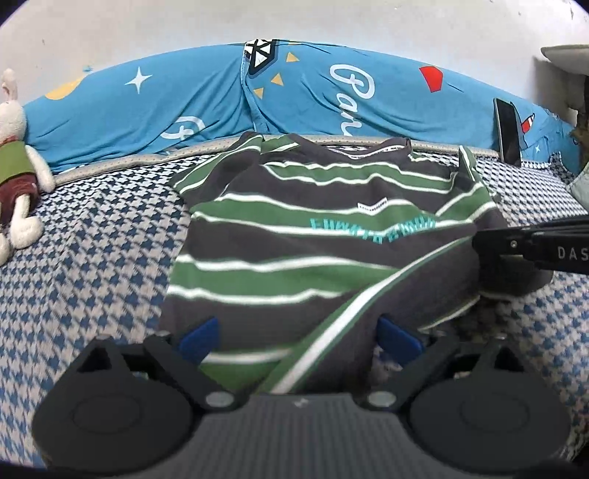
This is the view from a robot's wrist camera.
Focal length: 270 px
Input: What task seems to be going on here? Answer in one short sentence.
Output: A gripper seems to be handling a piece of striped clothing, perhaps to fold it.
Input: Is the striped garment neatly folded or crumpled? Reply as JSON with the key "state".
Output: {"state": "crumpled"}
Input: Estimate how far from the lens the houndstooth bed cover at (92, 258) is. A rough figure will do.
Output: 23 centimeters
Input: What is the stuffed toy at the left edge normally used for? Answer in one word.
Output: Play
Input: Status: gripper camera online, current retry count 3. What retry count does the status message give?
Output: A retry count of 3.
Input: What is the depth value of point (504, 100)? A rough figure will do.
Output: 45 centimeters
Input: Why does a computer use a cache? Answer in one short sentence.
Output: A cache keeps often-used data close at hand so it can be fetched faster.
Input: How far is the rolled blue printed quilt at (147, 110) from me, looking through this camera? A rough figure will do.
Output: 35 centimeters
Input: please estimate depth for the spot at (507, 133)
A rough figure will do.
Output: 46 centimeters
